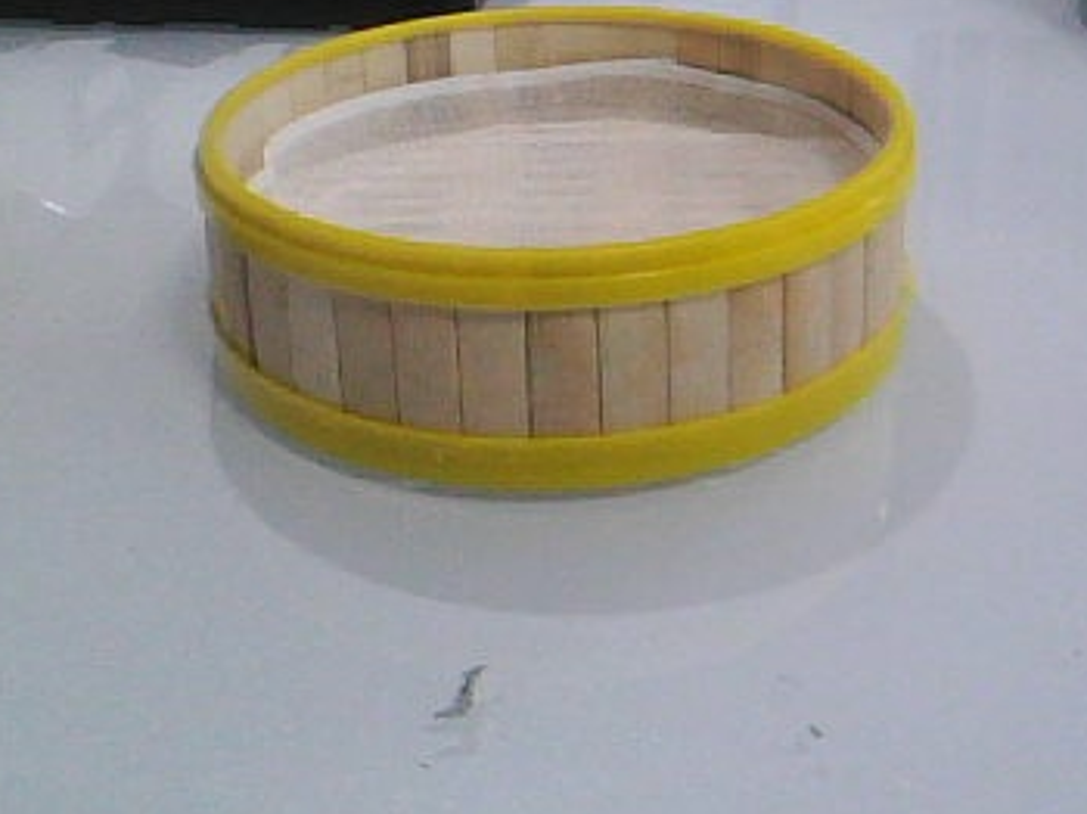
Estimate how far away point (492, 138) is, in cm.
55.8
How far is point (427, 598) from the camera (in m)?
0.369
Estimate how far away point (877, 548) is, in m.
0.385
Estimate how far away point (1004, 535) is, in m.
0.390
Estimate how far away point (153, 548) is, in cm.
38.7
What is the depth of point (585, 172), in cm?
52.9
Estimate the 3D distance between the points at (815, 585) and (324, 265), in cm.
14.8
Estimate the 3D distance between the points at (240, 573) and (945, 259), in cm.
26.7
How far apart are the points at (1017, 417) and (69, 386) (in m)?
0.281
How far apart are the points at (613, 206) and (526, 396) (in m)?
0.122
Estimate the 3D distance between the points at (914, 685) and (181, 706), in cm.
16.2
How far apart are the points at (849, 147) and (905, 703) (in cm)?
22.3
